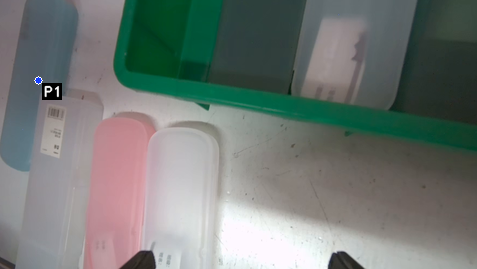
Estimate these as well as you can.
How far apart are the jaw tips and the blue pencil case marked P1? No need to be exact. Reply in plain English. The blue pencil case marked P1 sits 0.33 m from the gripper's fingertips.
